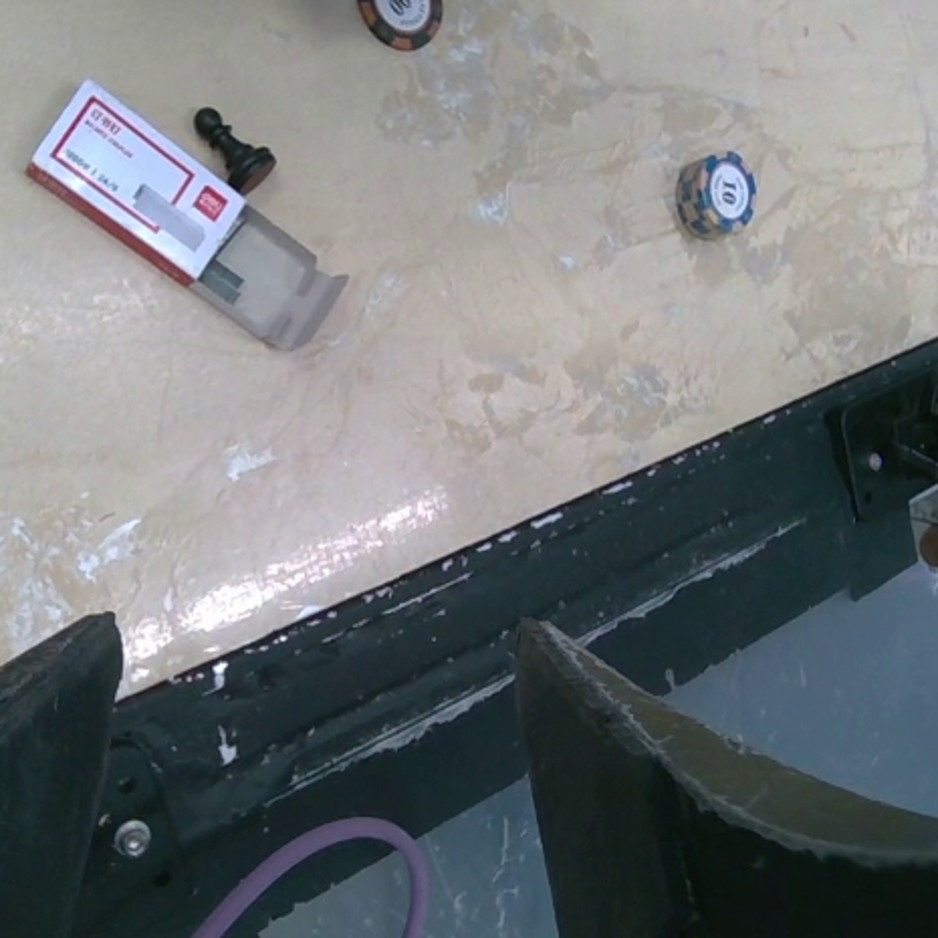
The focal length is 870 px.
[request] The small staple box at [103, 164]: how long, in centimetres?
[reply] 11.6
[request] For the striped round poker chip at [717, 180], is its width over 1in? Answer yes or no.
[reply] Yes.
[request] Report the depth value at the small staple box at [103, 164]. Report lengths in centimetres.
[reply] 29.9
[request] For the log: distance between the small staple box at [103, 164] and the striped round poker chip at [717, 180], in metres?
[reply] 0.298
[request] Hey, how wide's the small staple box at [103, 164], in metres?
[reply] 0.039
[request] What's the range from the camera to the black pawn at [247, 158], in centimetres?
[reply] 32.0
